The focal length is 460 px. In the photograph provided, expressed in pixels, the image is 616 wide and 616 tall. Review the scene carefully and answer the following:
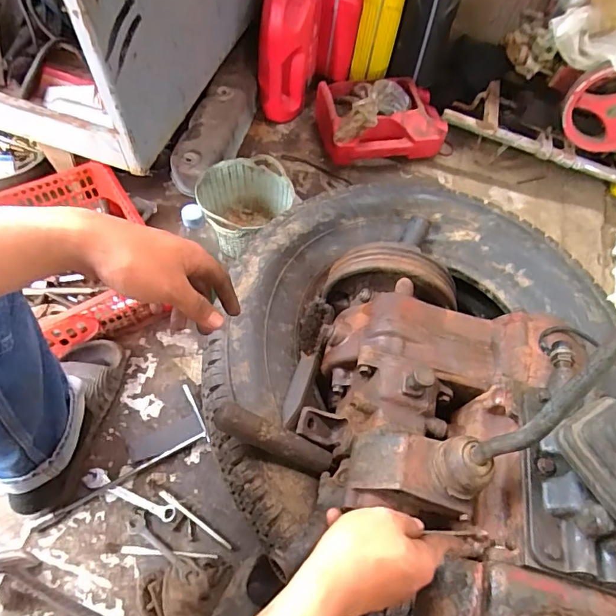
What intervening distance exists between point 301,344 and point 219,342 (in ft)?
0.400

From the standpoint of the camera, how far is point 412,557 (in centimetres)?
35.3

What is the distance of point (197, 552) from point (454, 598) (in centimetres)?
42.3

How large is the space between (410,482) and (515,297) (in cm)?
43.8

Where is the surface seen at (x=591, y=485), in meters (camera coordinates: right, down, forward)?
(0.273, 0.171, 0.430)

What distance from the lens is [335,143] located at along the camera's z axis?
99.0cm

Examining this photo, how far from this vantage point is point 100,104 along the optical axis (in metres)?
0.814

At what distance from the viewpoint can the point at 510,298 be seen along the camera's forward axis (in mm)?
776

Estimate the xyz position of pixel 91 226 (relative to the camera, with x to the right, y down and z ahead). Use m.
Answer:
(-0.160, -0.060, 0.354)

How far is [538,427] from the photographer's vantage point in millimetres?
374

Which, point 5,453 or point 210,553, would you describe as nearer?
point 5,453

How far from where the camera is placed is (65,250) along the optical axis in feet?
1.137

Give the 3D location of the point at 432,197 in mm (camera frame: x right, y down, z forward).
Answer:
(227, -200, 835)

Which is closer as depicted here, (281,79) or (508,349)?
(508,349)

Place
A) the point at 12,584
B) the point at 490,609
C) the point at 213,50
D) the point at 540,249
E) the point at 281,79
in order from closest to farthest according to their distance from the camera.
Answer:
1. the point at 490,609
2. the point at 12,584
3. the point at 540,249
4. the point at 213,50
5. the point at 281,79

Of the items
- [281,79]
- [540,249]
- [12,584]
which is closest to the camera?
[12,584]

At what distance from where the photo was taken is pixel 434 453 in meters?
0.494

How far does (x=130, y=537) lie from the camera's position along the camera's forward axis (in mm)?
709

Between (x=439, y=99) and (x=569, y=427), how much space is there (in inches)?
38.05

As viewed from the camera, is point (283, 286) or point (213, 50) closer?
point (283, 286)

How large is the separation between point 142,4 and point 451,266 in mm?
607

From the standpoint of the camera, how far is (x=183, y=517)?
28.53 inches

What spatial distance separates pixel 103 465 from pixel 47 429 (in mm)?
188
